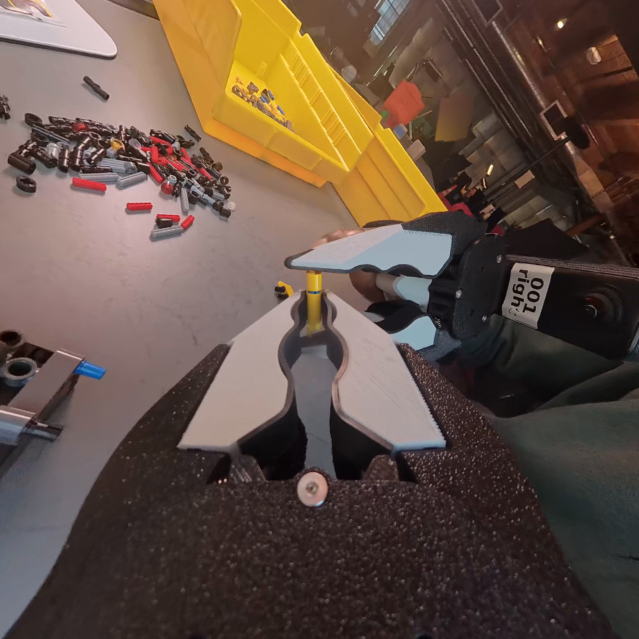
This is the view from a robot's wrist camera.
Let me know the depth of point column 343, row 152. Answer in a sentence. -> The depth at point column 343, row 152 is 0.400 m.
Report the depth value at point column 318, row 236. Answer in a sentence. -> Judging by eye, point column 318, row 236 is 0.343 m from the camera.
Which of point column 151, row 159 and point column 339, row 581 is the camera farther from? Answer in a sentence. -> Looking at point column 151, row 159 and point column 339, row 581, the one further back is point column 151, row 159.
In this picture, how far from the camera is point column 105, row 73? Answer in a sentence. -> The range from the camera to point column 105, row 73 is 0.228 m.
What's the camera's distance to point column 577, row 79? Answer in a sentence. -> Seen from the camera, point column 577, row 79 lies at a depth of 3.964 m.
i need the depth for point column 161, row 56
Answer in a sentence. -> Point column 161, row 56 appears at a camera distance of 0.302 m.
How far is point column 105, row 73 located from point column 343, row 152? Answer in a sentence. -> The vector from point column 105, row 73 to point column 343, row 152 has a length of 0.280 m.
